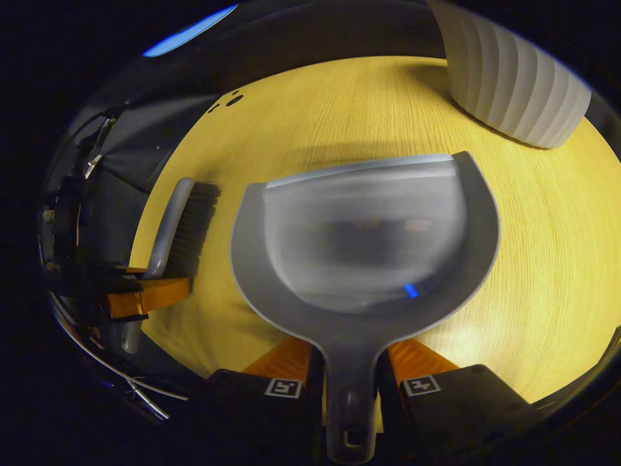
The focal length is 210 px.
Estimate how far the spot at pixel (166,234) lies from the spot at pixel (224,248) in the physical scene. (in centimetres) Round it.
Answer:
7 cm.
What's the straight distance from the spot at pixel (442,375) over to the spot at pixel (429,276) (centimetres)? Round it.
Answer:
9 cm.
Estimate the real-world distance between the spot at pixel (408,268) and the spot at pixel (424,356). (in centimetres) Round it.
Answer:
8 cm.
